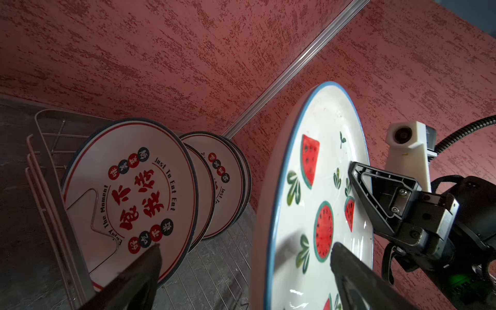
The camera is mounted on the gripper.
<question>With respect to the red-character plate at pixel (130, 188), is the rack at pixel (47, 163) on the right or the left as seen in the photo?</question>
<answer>left</answer>
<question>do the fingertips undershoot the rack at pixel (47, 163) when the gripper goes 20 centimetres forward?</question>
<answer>no</answer>
